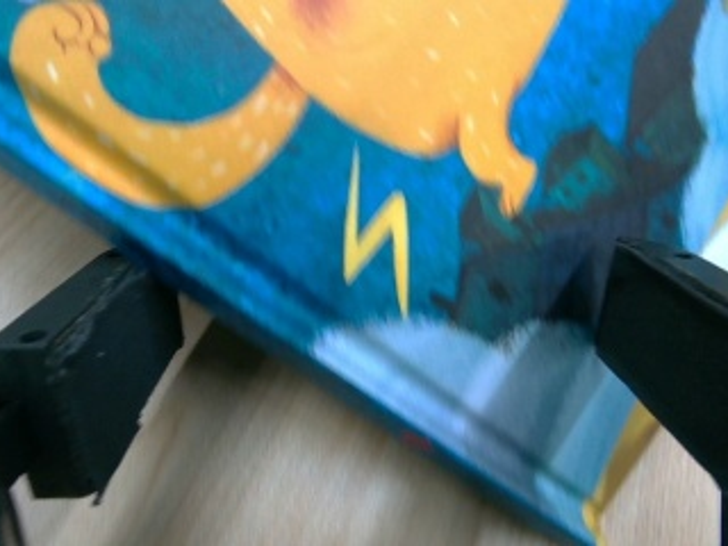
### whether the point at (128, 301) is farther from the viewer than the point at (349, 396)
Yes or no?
No

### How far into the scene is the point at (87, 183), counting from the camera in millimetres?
80mm

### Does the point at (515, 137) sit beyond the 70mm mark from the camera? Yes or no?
Yes

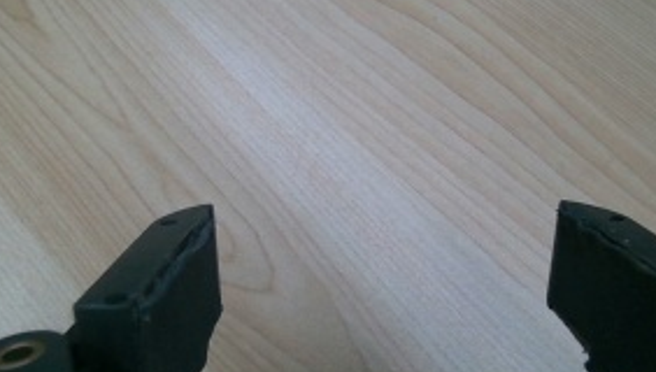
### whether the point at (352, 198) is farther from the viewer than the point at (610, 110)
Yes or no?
No

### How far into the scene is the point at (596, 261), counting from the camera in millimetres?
80mm

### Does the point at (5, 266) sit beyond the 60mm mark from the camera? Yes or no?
Yes

